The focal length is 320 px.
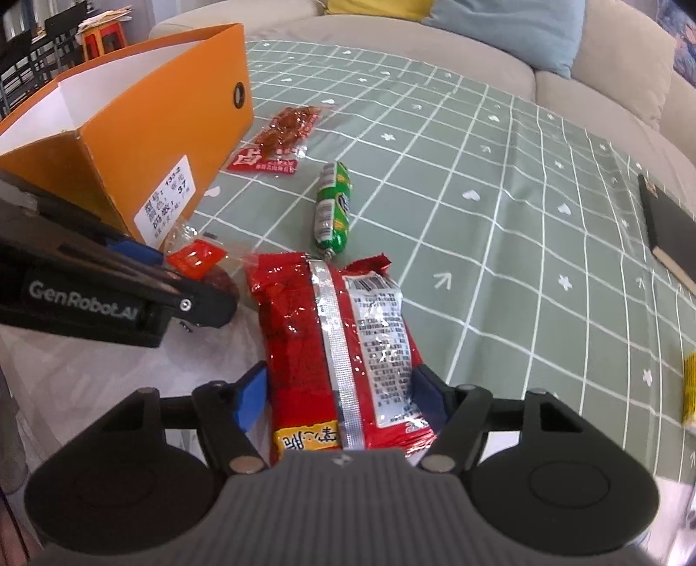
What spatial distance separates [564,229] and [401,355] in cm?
21.9

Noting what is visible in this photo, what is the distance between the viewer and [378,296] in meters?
0.15

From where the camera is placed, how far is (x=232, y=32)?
7.94 inches

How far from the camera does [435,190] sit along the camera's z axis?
0.25 metres

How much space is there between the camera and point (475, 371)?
0.556 feet

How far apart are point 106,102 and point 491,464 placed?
47.8 centimetres

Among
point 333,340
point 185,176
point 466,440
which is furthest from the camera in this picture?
point 185,176

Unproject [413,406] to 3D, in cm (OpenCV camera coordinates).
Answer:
(2.8, 4.6, 12.6)

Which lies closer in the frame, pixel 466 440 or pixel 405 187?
pixel 466 440

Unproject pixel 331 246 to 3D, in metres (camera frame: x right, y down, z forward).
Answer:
(-0.008, -0.028, 0.194)

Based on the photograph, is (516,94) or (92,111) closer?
(92,111)

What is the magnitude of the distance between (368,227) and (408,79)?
34.1 cm

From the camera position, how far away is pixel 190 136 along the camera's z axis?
0.656ft

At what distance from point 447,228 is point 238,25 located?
10.16 inches

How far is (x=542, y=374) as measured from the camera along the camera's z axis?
0.17 metres

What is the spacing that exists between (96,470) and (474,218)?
0.858 ft

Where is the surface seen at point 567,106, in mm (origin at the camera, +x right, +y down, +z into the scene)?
(434, -364, 444)

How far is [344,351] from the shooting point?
13.0cm

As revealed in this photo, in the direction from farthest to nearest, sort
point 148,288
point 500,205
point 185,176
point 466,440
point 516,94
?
1. point 516,94
2. point 500,205
3. point 185,176
4. point 148,288
5. point 466,440

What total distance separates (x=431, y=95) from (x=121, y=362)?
0.46m

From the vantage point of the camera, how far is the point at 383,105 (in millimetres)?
343

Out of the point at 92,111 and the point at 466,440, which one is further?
the point at 92,111

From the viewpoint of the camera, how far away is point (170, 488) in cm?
4.5
